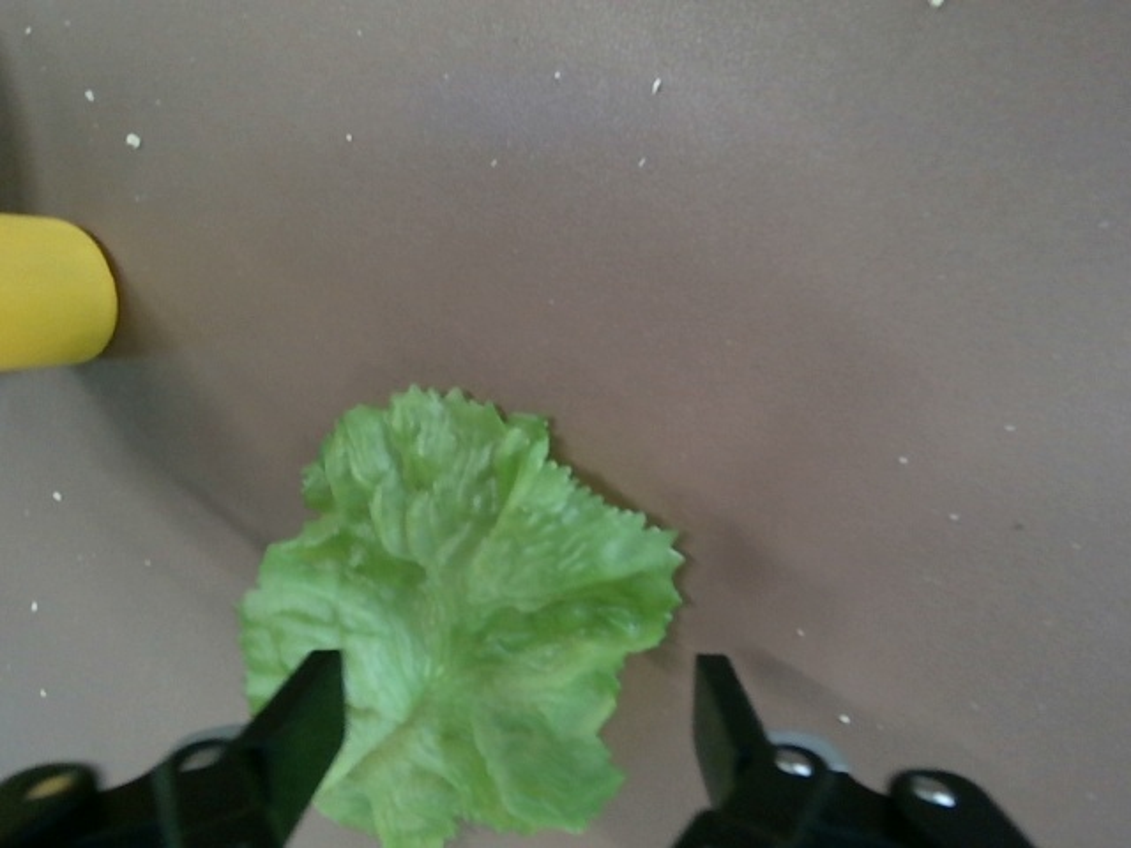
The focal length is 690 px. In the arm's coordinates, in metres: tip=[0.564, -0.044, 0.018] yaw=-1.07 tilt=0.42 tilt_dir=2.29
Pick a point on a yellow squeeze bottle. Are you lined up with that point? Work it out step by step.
Yellow squeeze bottle: pixel (57, 281)
Where the gripper would land: (542, 656)
Error right in the picture: about -0.158 m
Error up in the picture: about 0.095 m
Picture right, in the arm's axes = (cos(yaw), sin(yaw)) = (cos(-1.07), sin(-1.07)) = (0.480, -0.877)
Picture up, in the arm's axes = (-sin(yaw), cos(yaw)) = (0.877, 0.480)
Move = error right * picture right + error up * picture up = -0.158 * (0.480, -0.877) + 0.095 * (0.877, 0.480) = (0.007, 0.184) m
Target = tip + move = (0.564, -0.044) + (0.007, 0.184) = (0.571, 0.140) m
Length of the move = sqrt(0.007^2 + 0.184^2) = 0.184 m
Lined up (within 0.02 m)? 0.184 >= 0.02, so no
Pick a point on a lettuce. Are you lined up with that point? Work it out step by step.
Lettuce: pixel (485, 596)
Where the gripper would land: (542, 656)
Error right in the picture: about -0.017 m
Error up in the picture: about 0.014 m
Picture right, in the arm's axes = (cos(yaw), sin(yaw)) = (cos(-1.07), sin(-1.07)) = (0.480, -0.877)
Picture up, in the arm's axes = (-sin(yaw), cos(yaw)) = (0.877, 0.480)
Move = error right * picture right + error up * picture up = -0.017 * (0.480, -0.877) + 0.014 * (0.877, 0.480) = (0.004, 0.022) m
Target = tip + move = (0.564, -0.044) + (0.004, 0.022) = (0.568, -0.022) m
Length of the move = sqrt(0.004^2 + 0.022^2) = 0.022 m
Lined up (within 0.02 m)? 0.022 >= 0.02, so no
